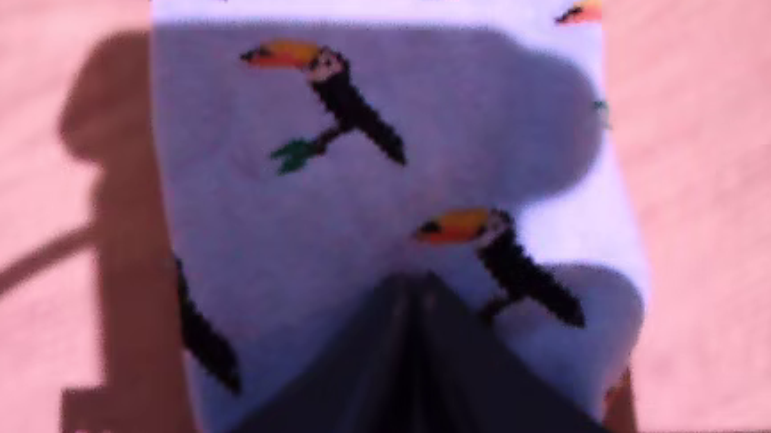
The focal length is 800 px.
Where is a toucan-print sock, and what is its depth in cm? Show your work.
Position in the image: (380, 102)
Endpoints: (154, 86), (600, 28)
Size in pixels = sqrt((600 - 154)^2 + (86 - 28)^2) = 450 px
Physical size ≈ 7.9 cm
Distance = focal length * physical size / size in pixels = 800 * 7.9 / 450 = 14.0 cm
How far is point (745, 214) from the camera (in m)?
0.14
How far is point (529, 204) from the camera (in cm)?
13.1
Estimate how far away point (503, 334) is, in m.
0.12
